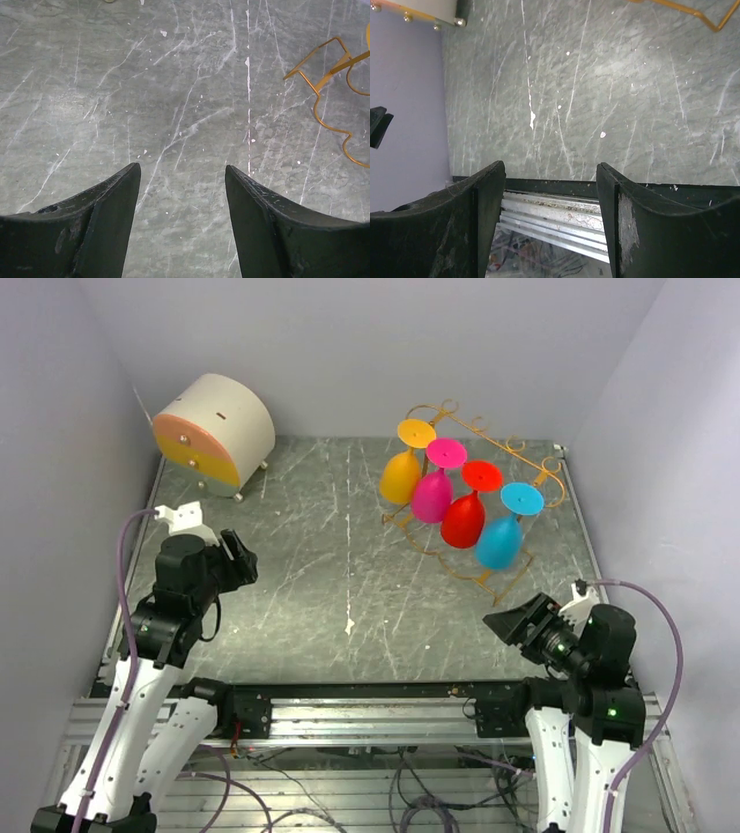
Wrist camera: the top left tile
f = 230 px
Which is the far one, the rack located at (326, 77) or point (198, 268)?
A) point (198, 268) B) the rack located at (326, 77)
B)
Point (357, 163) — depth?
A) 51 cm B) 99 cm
A)
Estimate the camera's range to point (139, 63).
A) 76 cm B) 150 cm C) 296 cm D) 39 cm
D)
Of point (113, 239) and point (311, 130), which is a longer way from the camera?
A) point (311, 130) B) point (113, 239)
A)
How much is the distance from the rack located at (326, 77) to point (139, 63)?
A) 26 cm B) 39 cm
B)
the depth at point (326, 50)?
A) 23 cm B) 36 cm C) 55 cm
C)
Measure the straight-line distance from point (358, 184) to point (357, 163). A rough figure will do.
5 cm
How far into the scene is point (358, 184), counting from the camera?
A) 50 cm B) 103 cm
A)
